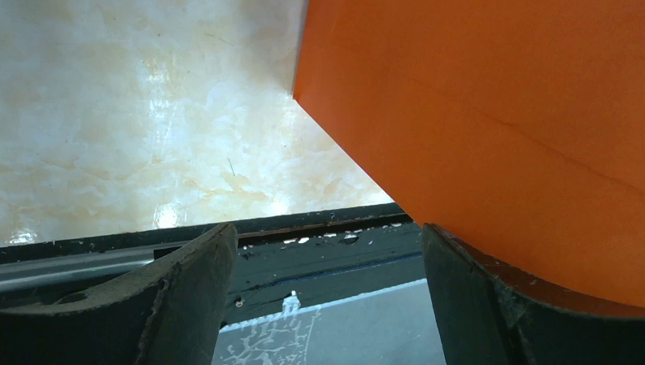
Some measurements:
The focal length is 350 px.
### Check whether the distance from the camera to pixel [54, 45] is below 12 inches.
yes

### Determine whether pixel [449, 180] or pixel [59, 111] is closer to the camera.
pixel [449, 180]

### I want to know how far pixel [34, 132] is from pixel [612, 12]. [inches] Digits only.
11.7

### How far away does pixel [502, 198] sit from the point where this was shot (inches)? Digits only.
4.6

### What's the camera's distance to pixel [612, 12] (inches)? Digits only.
3.3

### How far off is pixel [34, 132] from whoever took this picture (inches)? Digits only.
9.0

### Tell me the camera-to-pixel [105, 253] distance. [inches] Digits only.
11.9

